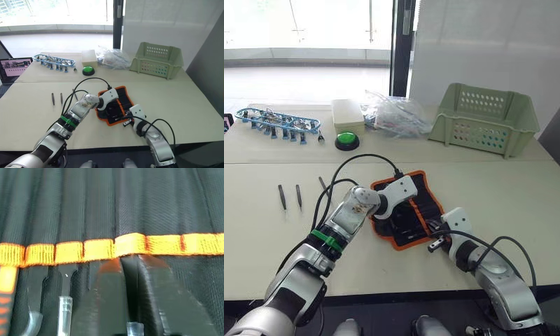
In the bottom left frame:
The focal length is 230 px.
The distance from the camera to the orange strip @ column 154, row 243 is 10.1 cm.
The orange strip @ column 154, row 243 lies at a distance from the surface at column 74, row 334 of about 5.4 cm.
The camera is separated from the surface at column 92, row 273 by 10.0 cm.
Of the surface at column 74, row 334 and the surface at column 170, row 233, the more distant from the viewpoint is the surface at column 170, row 233.
